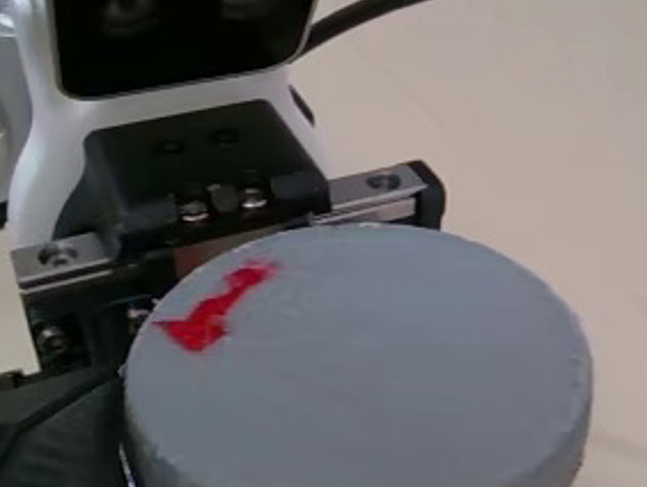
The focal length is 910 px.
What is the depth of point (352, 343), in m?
0.10
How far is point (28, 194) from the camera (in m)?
0.17
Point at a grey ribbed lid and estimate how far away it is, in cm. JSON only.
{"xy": [382, 423], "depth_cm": 8.8}
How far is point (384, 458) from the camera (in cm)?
8.4
